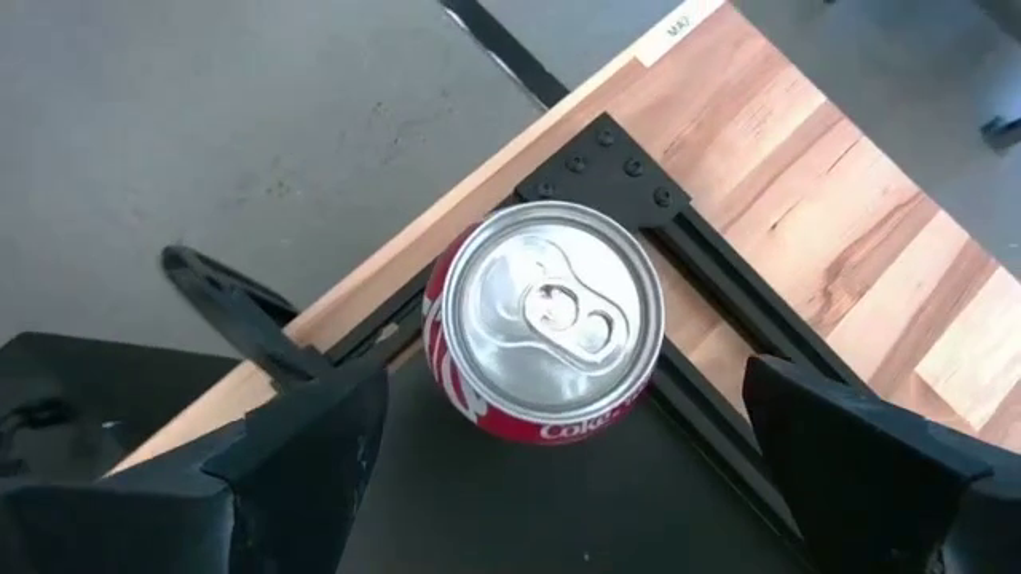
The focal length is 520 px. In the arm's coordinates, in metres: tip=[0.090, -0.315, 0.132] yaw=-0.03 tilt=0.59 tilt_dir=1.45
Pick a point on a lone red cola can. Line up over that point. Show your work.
Lone red cola can: at (547, 338)
Where the gripper would land: (558, 381)
Error right in the image ≈ -0.002 m
Error up in the image ≈ 0.010 m
Image right, in the arm's axes = (cos(yaw), sin(yaw)) = (cos(-0.03), sin(-0.03)) = (1.000, -0.030)
Image up, in the arm's axes = (-sin(yaw), cos(yaw)) = (0.030, 1.000)
Move = error right × image right + error up × image up = -0.002 × (1.000, -0.030) + 0.010 × (0.030, 1.000) = (-0.002, 0.010) m
Goal = tip + move = (0.090, -0.315) + (-0.002, 0.010) = (0.088, -0.305) m
Distance to move = √((-0.002)² + 0.010²) = 0.010 m
Lined up to begin with (within 0.02 m)? 0.010 < 0.02, so yes
